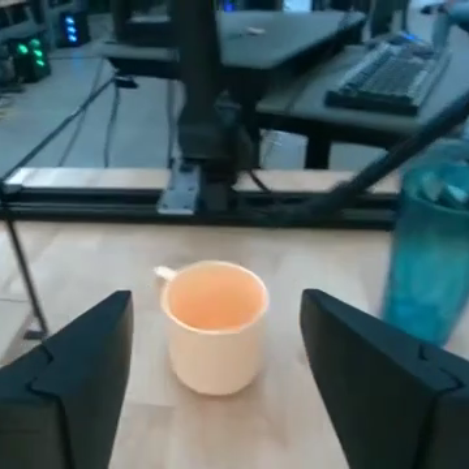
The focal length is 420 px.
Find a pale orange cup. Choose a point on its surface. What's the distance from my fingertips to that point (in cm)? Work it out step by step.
Where the fingertips would meet: pixel (219, 312), depth ~ 11.0 cm
Pale orange cup: pixel (213, 298), depth ~ 37.7 cm
Ahead = object depth - fingertip depth = 37.7 - 11.0 = 26.7 cm
Right of the fingertips ~ 1.9 cm
Down from the fingertips ~ 3.5 cm
Total distance = sqrt(ahead**2 + right**2 + down**2) = sqrt(26.7**2 + 1.9**2 + 3.5**2) = 27.0 cm
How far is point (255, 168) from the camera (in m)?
0.71
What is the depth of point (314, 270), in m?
0.50
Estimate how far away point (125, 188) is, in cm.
66.7
